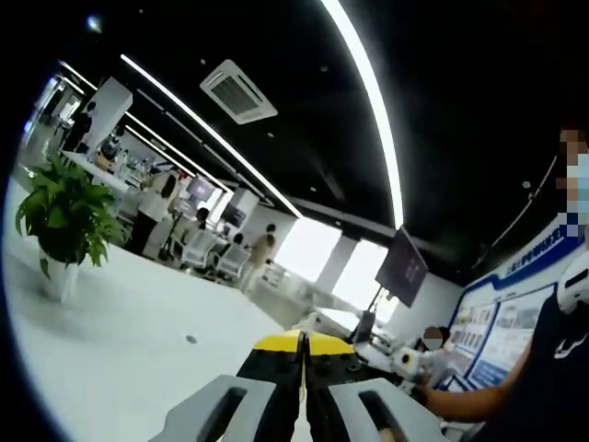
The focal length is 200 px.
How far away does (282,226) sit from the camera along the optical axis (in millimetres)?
6062

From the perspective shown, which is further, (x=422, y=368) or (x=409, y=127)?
(x=409, y=127)

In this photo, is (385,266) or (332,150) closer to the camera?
(385,266)

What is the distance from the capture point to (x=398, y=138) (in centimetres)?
176.9

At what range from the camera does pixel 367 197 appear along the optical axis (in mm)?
3352

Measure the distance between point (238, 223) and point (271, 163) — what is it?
1.427m

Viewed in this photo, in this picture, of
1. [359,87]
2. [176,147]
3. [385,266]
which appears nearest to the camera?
[385,266]

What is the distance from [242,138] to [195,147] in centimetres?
265.4

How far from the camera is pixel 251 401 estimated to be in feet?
0.148

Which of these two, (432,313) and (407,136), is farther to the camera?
(432,313)

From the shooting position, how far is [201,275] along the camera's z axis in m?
3.093

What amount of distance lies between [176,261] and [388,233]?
13.875 feet

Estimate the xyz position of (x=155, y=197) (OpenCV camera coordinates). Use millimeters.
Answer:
(-1864, -540, 1885)

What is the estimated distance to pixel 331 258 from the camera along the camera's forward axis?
519.9 centimetres

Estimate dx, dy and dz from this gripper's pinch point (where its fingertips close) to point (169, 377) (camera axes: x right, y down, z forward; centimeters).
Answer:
(-31.1, 26.8, 16.2)

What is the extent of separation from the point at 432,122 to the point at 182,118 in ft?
16.187

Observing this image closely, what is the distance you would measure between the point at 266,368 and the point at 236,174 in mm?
6055

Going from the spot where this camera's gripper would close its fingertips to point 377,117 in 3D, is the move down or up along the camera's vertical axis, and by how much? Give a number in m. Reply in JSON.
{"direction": "up", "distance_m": 1.090}

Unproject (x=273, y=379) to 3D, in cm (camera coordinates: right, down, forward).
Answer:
(-1.2, 5.4, 6.0)

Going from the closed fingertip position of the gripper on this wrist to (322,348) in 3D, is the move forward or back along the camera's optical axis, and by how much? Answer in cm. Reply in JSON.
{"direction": "back", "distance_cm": 4.2}

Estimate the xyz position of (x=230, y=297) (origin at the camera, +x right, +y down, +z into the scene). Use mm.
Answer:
(-452, 352, 1102)

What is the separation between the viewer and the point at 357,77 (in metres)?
1.271

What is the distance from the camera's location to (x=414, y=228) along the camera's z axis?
10.922 feet

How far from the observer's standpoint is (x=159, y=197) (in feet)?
6.313

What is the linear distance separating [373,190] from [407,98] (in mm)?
1889

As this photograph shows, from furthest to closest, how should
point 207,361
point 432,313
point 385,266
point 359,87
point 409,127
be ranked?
1. point 432,313
2. point 409,127
3. point 359,87
4. point 385,266
5. point 207,361

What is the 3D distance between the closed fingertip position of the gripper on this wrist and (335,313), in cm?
290.3
